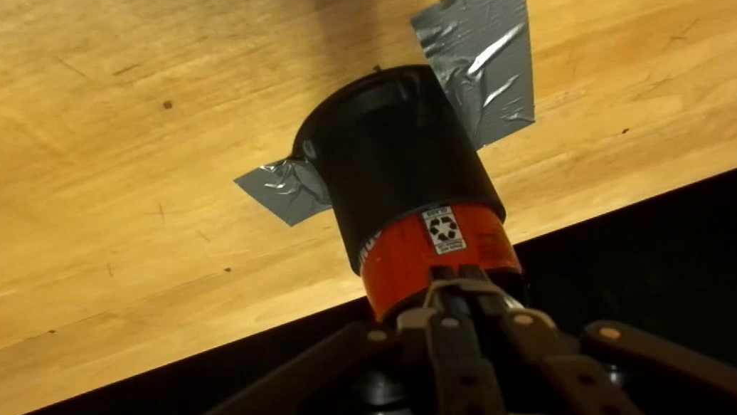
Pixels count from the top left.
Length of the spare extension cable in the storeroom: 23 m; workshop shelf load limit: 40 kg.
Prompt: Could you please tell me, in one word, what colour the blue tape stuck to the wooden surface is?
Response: Silver.

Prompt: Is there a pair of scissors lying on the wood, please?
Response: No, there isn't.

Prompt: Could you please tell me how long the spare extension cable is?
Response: The spare extension cable is 23 m long.

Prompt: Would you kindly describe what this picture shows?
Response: A robotic gripper reaches toward a red-orange cylindrical object seated in a black cylindrical holder, which is fixed to a wooden surface with pieces of duct tape.

Prompt: For the point at (413, 255) and point (333, 364), whose distance to the camera is larger? Answer in a sentence.
Response: That would be the point at (413, 255).

Prompt: What's the z-distance of the black holder at (395, 151) from the camera? Tell me briefly.
Response: Close to 23 cm.

